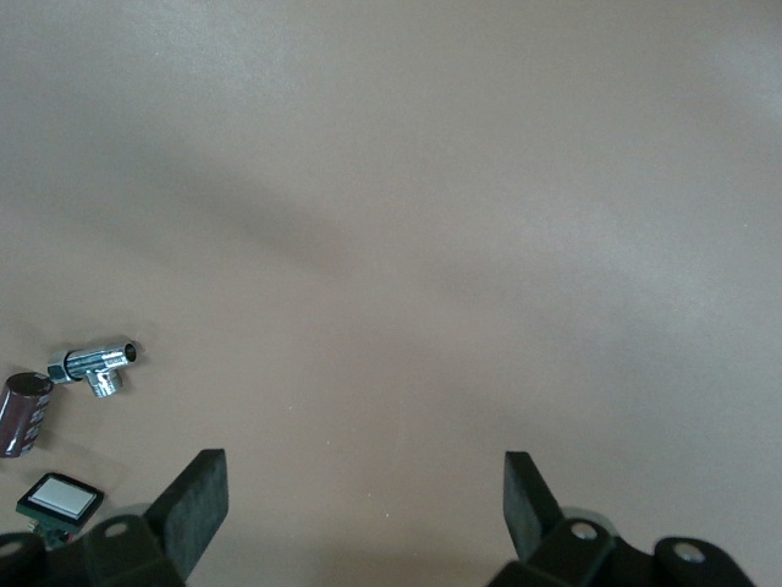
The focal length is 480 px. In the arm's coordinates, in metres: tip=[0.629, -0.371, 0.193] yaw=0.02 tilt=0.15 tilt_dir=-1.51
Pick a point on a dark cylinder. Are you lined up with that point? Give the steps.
Dark cylinder: at (22, 416)
Spot straight below the gripper: (379, 318)
Error right in the image ≈ -0.272 m
Error up in the image ≈ -0.067 m
Image right, in the arm's axes = (cos(yaw), sin(yaw)) = (cos(0.02), sin(0.02)) = (1.000, 0.020)
Image up, in the arm's axes = (-sin(yaw), cos(yaw)) = (-0.020, 1.000)
Move = error right × image right + error up × image up = -0.272 × (1.000, 0.020) + (-0.067) × (-0.020, 1.000) = (-0.271, -0.072) m
Target = tip + move = (0.629, -0.371) + (-0.271, -0.072) = (0.358, -0.443) m
Distance to move = √((-0.271)² + (-0.072)²) = 0.280 m
Lined up (within 0.02 m)? 0.280 ≥ 0.02, so no
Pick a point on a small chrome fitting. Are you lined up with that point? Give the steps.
Small chrome fitting: at (95, 365)
Spot straight below the gripper: (379, 318)
Error right in the image ≈ -0.212 m
Error up in the image ≈ -0.028 m
Image right, in the arm's axes = (cos(yaw), sin(yaw)) = (cos(0.02), sin(0.02)) = (1.000, 0.020)
Image up, in the arm's axes = (-sin(yaw), cos(yaw)) = (-0.020, 1.000)
Move = error right × image right + error up × image up = -0.212 × (1.000, 0.020) + (-0.028) × (-0.020, 1.000) = (-0.211, -0.032) m
Target = tip + move = (0.629, -0.371) + (-0.211, -0.032) = (0.418, -0.403) m
Distance to move = √((-0.211)² + (-0.032)²) = 0.213 m
Lined up (within 0.02 m)? 0.213 ≥ 0.02, so no
